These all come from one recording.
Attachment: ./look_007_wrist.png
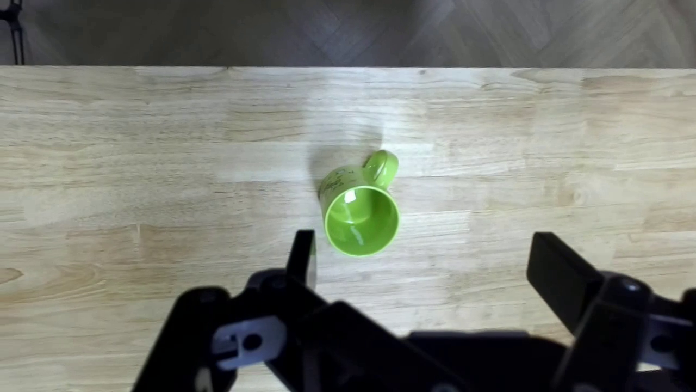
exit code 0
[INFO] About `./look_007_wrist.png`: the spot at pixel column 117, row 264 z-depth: 0.519 m
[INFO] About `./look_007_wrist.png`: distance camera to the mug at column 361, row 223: 0.529 m
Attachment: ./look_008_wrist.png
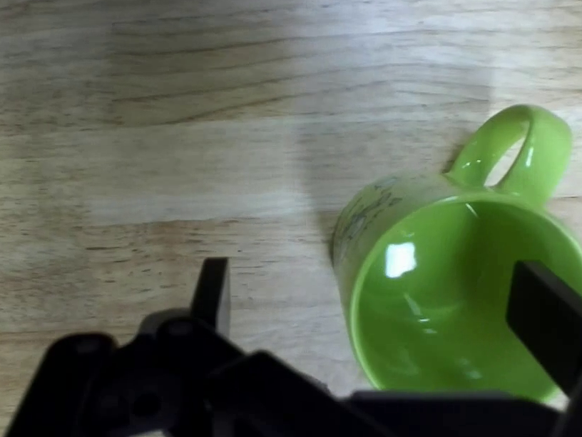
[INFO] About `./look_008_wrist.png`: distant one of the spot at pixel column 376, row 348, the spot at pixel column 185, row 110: the spot at pixel column 185, row 110
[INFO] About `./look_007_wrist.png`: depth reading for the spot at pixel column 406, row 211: 0.547 m
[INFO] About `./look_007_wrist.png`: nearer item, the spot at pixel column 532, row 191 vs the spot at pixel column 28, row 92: the spot at pixel column 28, row 92
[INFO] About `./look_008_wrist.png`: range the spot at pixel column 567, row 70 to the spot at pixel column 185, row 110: 0.189 m
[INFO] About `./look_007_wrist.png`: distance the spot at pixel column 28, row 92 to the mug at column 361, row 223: 0.409 m
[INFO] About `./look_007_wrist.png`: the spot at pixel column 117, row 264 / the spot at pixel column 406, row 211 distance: 0.387 m
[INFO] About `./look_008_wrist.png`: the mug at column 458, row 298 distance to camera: 0.271 m
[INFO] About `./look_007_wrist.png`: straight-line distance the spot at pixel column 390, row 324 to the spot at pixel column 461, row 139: 0.295 m
